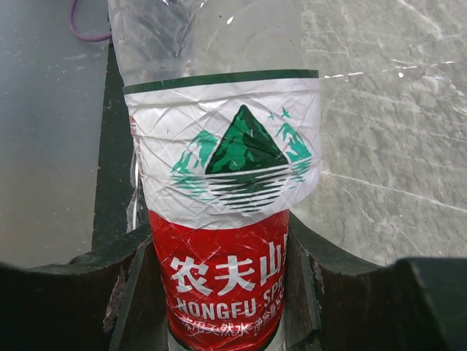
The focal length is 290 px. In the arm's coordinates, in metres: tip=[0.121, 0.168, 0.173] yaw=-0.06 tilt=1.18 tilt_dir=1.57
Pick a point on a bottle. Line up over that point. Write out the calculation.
Bottle: pixel (222, 104)
Where the gripper would land: (228, 209)
Gap right in the image ≈ 0.014 m, after correcting for the viewing angle (in raw pixels, the point is left of the landing spot)
Gap up in the image ≈ 0.009 m
Image right, in the arm's axes = (cos(yaw), sin(yaw)) = (cos(-0.06), sin(-0.06)) = (0.998, -0.060)
Image up, in the arm's axes = (-sin(yaw), cos(yaw)) = (0.060, 0.998)
Move = gap right × image right + gap up × image up = 0.014 × (0.998, -0.060) + 0.009 × (0.060, 0.998) = (0.015, 0.008) m
Target = tip + move = (0.121, 0.168) + (0.015, 0.008) = (0.136, 0.176) m
Distance to move = √(0.015² + 0.008²) = 0.017 m
Lined up already (within 0.02 m)? 0.017 < 0.02, so yes
